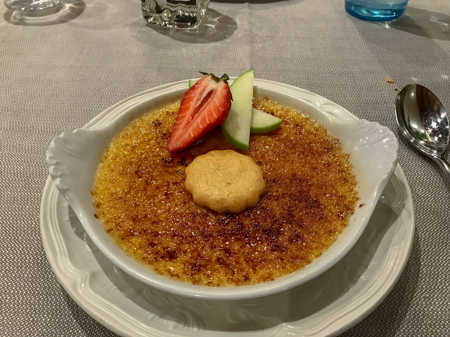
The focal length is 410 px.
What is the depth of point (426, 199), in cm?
22.3
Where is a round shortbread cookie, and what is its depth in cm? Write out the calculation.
Pixel: (225, 181)
Opposite edges: (186, 175), (264, 187)
Span in pixels = √((264 − 186)² + (187 − 175)²) = 79 px
Physical span ≈ 3.8 cm
Distance = focal length × physical span ÷ span in pixels = 410 × 3.8 ÷ 79 = 19.7 cm
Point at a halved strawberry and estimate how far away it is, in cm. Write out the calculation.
Pixel: (200, 110)
Opposite edges: (170, 151), (226, 74)
Span in pixels = √((226 − 170)² + (151 − 74)²) = 95 px
Physical span ≈ 5.0 cm
Distance = focal length × physical span ÷ span in pixels = 410 × 5.0 ÷ 95 = 21.6 cm
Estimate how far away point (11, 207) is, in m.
0.219
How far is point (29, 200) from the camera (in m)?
0.223
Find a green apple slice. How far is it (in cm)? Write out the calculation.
Pixel: (239, 112)
Opposite edges: (236, 146), (246, 71)
Span in pixels = √((246 − 236)² + (146 − 71)²) = 76 px
Physical span ≈ 4.2 cm
Distance = focal length × physical span ÷ span in pixels = 410 × 4.2 ÷ 76 = 22.7 cm
